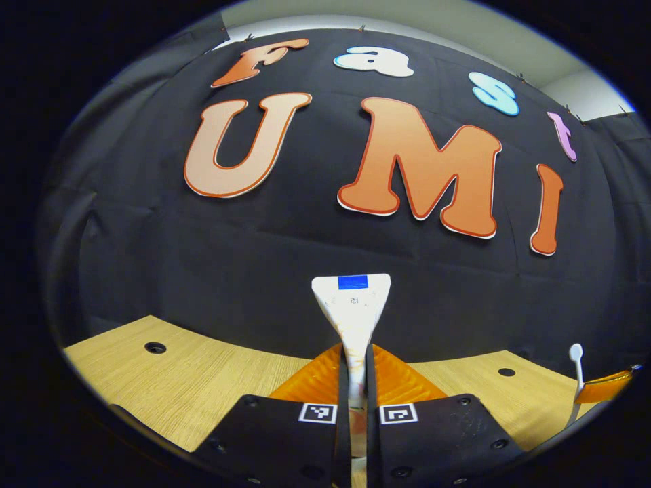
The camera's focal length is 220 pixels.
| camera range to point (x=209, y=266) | 47.0 cm |
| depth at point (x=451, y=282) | 44.5 cm |
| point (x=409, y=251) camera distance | 45.9 cm |
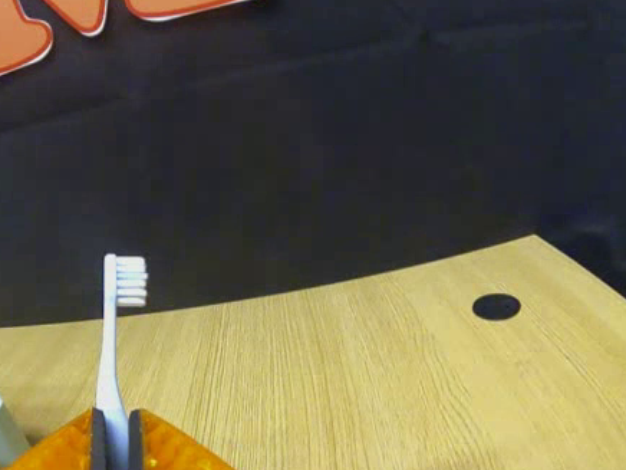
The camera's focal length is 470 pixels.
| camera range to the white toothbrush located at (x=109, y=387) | 13.6 cm |
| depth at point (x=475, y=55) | 44.7 cm |
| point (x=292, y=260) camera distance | 52.3 cm |
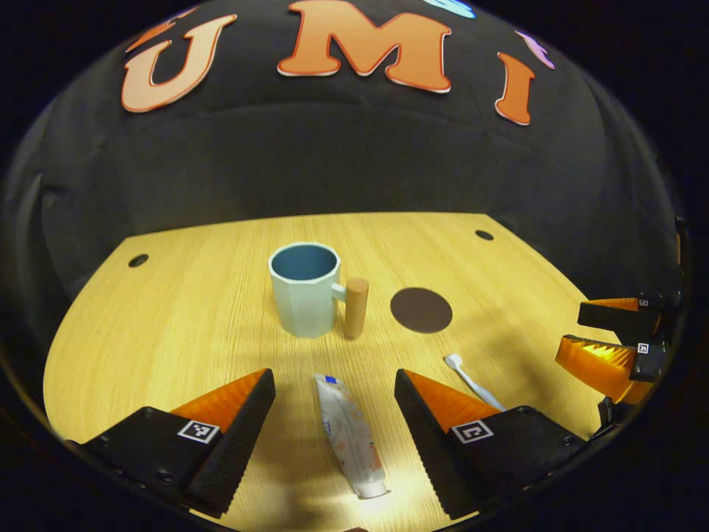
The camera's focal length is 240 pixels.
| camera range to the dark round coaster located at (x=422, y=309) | 28.4 cm |
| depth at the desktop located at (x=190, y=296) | 26.9 cm |
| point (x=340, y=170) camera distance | 47.8 cm |
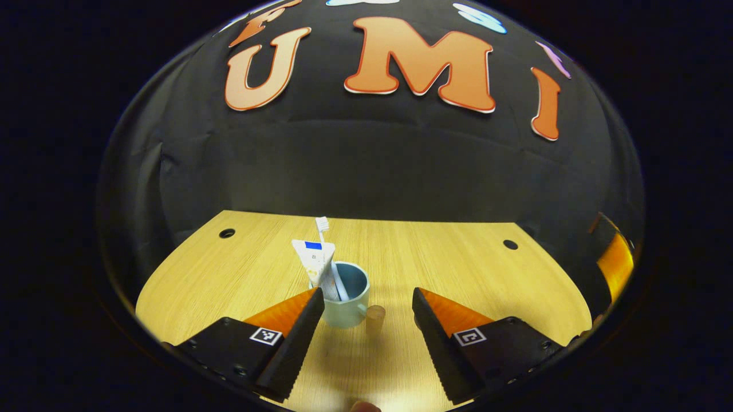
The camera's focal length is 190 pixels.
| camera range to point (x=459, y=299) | 29.9 cm |
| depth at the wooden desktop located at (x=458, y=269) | 38.3 cm |
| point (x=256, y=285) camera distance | 31.7 cm |
